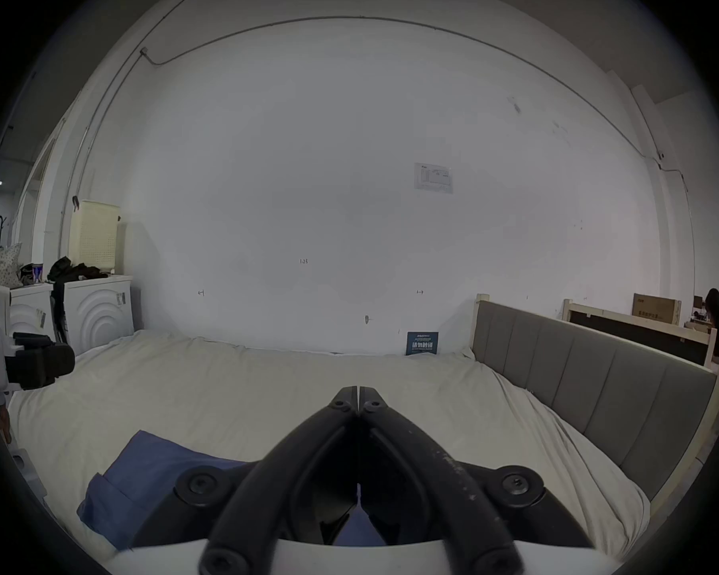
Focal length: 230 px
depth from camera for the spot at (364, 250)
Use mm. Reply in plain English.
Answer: The photo places the spot at (364, 250) at a depth of 1144 mm.
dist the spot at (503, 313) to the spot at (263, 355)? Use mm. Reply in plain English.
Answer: The estimated distance from the spot at (263, 355) to the spot at (503, 313) is 1112 mm.
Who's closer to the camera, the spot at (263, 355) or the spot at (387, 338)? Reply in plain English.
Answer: The nearer to the camera, of the spot at (263, 355) and the spot at (387, 338), is the spot at (263, 355).
